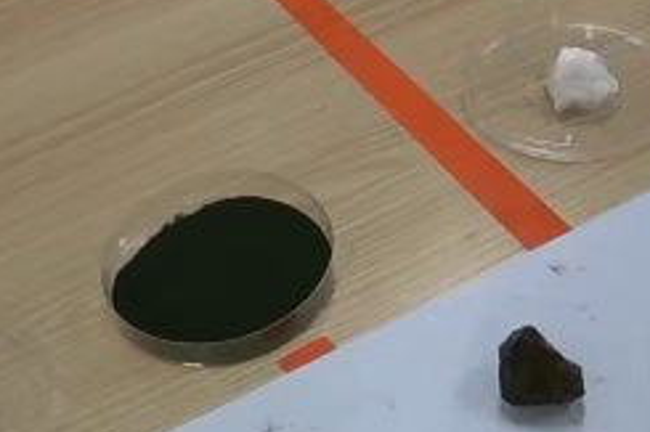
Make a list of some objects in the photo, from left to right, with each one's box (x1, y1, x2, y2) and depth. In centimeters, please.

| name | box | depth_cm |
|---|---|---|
| petri dish | [101, 172, 334, 366] | 39.1 |
| black powder | [111, 196, 332, 342] | 39.1 |
| dark rock | [499, 326, 584, 408] | 32.5 |
| white rock | [547, 48, 621, 114] | 42.4 |

